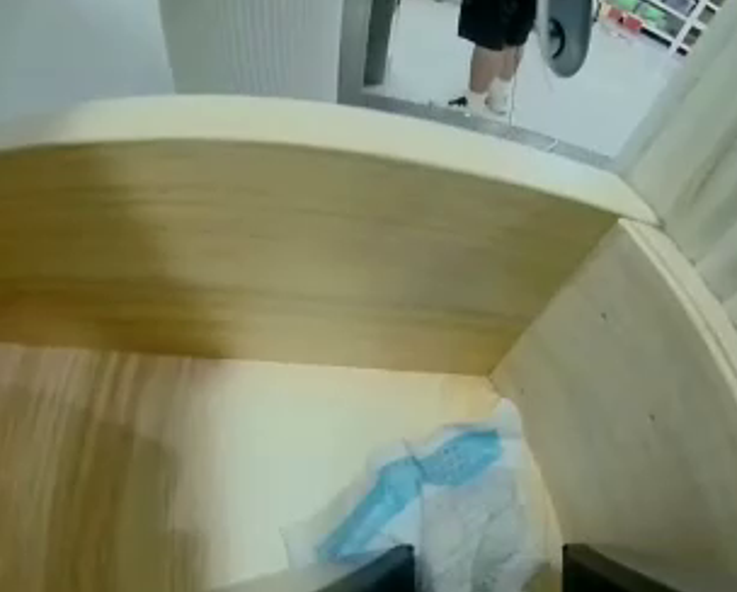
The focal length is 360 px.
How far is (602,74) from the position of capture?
7.836 ft

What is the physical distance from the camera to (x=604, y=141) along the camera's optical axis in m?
1.720

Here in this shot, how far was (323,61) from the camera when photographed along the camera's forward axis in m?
0.610

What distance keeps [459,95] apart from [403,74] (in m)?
0.336

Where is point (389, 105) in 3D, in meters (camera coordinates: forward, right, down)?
(1.270, 0.044, -0.663)

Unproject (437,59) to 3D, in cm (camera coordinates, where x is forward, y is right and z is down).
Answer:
(207.8, 32.7, -143.1)

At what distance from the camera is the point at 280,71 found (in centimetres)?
56.8

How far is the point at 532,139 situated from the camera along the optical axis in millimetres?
1205

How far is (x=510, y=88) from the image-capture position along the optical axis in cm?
164.8

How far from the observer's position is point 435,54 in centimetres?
211.7

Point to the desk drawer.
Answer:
(190, 282)

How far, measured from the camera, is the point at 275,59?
54.9 cm

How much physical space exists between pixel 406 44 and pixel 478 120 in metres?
1.292
